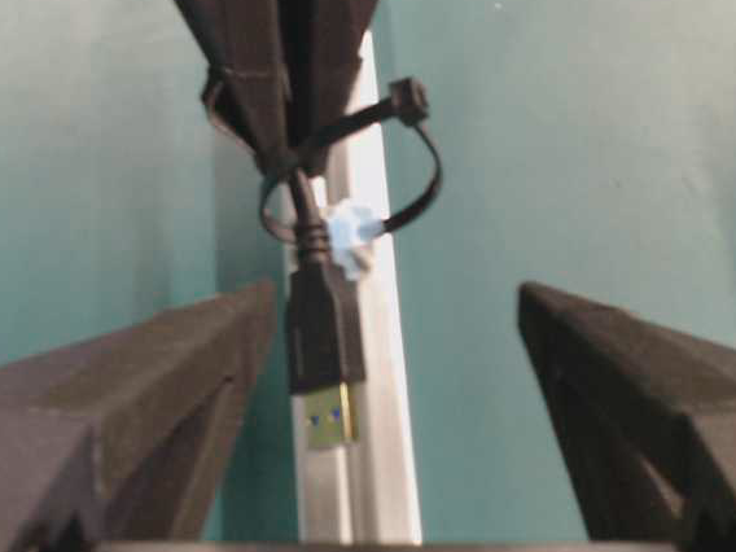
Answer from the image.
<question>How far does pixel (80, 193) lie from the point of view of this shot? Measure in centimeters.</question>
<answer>Pixel (80, 193) sits about 25.3 centimeters away.</answer>
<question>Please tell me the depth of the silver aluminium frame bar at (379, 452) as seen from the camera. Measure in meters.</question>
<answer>Looks like 0.210 meters.</answer>
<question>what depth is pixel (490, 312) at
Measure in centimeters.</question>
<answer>The depth is 25.3 centimeters.</answer>
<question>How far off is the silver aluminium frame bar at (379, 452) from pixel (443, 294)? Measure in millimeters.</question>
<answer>The distance is about 62 millimeters.</answer>
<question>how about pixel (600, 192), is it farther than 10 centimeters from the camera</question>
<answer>Yes.</answer>
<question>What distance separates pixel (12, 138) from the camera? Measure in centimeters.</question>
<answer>Looks like 25.8 centimeters.</answer>
